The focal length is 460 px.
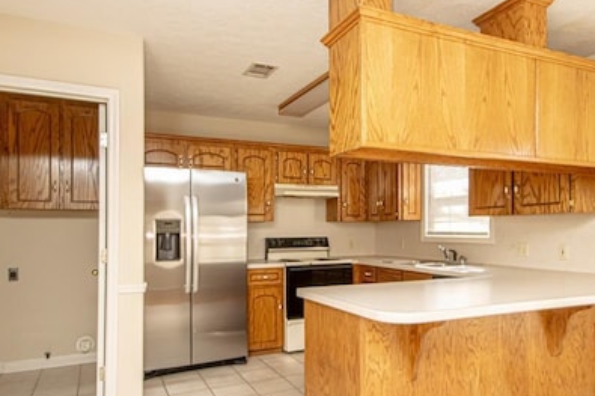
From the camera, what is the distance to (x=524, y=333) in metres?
2.24

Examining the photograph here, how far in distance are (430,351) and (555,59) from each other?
1.67 meters

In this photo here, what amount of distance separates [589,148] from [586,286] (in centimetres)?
77

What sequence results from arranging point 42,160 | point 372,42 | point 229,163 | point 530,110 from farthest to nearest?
point 229,163 → point 42,160 → point 530,110 → point 372,42

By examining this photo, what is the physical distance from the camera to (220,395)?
11.1ft

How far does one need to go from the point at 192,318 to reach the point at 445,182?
9.21ft

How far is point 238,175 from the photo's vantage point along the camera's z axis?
4331mm

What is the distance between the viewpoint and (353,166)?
522cm

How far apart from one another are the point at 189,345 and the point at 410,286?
235 centimetres

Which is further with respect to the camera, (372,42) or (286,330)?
(286,330)

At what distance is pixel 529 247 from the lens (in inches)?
139

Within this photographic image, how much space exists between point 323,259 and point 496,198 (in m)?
2.08

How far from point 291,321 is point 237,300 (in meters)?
0.65

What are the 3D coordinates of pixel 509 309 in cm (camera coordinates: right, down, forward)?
(90, 47, 185)

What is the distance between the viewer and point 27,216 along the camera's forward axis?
421 centimetres

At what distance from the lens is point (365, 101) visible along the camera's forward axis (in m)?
1.92

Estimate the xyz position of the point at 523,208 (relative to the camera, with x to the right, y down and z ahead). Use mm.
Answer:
(1623, 79, 3176)

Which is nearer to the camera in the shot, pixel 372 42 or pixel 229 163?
pixel 372 42

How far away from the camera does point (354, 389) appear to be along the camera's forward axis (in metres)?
1.92

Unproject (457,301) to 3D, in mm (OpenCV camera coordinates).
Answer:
(694, 452, 1907)

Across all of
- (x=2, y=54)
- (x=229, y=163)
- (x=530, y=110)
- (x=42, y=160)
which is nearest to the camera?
(x=530, y=110)

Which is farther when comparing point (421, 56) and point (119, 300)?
point (119, 300)

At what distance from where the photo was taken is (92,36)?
2921mm
